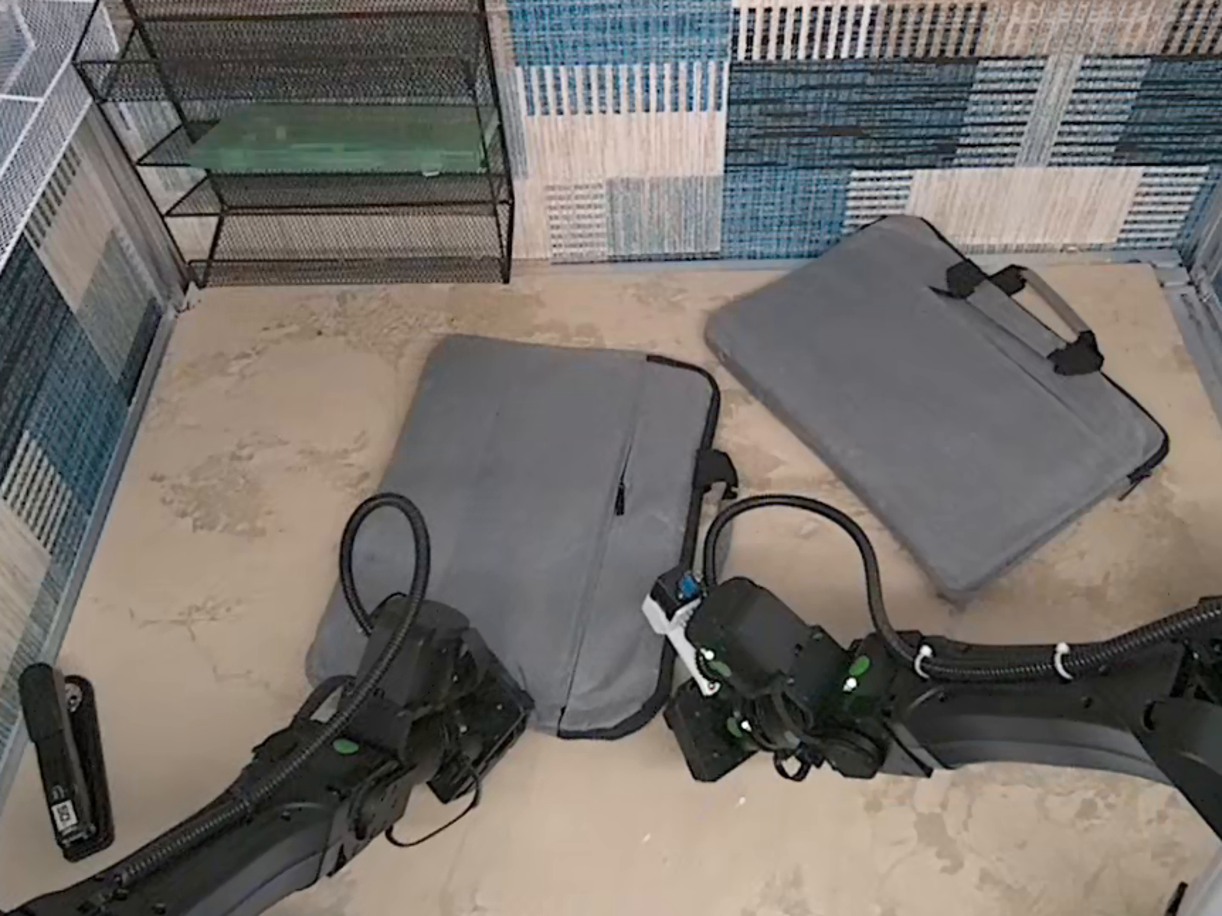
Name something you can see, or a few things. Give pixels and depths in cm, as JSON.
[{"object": "grey laptop bag with handles", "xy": [974, 434], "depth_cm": 103.6}]
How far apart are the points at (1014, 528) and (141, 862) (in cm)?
75.1
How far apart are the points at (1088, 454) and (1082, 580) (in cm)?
12.3
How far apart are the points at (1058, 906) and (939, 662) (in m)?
0.332
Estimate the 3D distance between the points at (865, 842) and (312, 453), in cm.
63.0
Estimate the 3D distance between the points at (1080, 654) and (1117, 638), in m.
0.031
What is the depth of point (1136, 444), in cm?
103.9
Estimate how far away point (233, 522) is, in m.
1.031
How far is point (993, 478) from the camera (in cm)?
102.3
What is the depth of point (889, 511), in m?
1.003
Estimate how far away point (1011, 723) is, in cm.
56.6
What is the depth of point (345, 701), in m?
0.694
